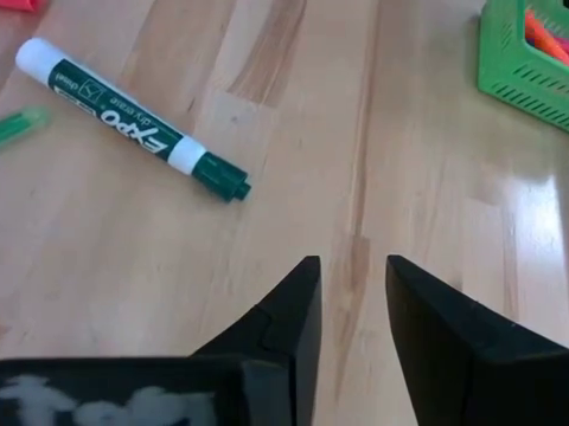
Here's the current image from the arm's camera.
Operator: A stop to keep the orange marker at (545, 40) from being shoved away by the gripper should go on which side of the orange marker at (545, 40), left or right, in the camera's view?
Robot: Right
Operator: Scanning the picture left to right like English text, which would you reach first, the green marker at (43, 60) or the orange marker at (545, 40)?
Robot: The green marker
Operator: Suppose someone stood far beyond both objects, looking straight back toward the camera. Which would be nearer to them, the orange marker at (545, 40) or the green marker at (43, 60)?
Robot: The orange marker
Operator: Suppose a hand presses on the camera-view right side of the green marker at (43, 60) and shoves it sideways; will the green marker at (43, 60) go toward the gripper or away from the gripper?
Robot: Away from the gripper
